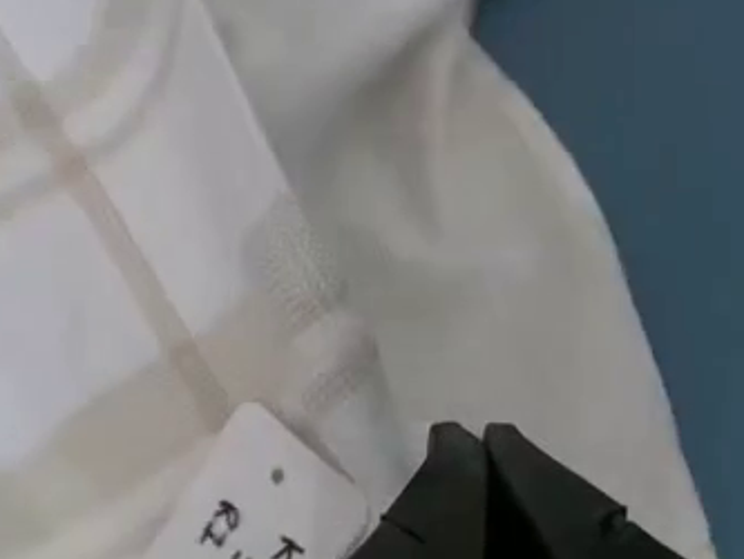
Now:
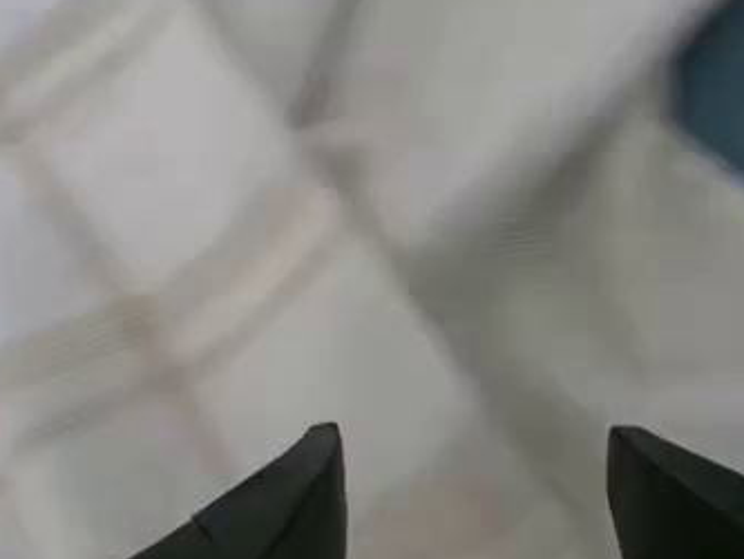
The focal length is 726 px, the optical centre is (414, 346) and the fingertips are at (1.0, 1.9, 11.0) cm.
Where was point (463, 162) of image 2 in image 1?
[333, 59]
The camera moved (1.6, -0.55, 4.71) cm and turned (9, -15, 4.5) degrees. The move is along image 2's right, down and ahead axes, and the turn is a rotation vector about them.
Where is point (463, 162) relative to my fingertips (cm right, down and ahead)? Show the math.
In image 1: (333, 59)
Lens distortion: small
Corrected for the turn = (333, 59) rotated by (-9, 15, -4.5) degrees = (507, 184)
Shift in x = 507 - 463 = 44 px
Pixels from centre = 507 - 414 = 93 px
Depth = (focal length * move right - pixels from centre * move ahead) / shift = (726 * 1.6 - 93 * 4.71) / 44 = (1161.6 - 438.03) / 44 = 723.57 / 44 = 16.4 cm
Right of the camera = (x - centre x) * depth / focal length = (463 - 414) * 16.4 / 726 = 1.1 cm
Down from the camera = (y - centre y) * depth / focal length = (162 - 346) * 16.4 / 726 = -4.2 cm
Offset = (right, down, depth) - fingertips = (1.1, -4.2, 16.4) - (1.0, 1.9, 11.0) = (0.1, -6.1, 5.4) cm
Would closing now pinch that exact spot? no
